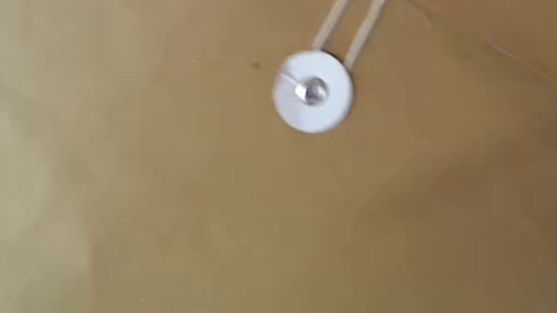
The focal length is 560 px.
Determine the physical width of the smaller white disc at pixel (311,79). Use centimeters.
Probably around 2.4 cm.
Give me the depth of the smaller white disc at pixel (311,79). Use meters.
It's about 0.166 m away.
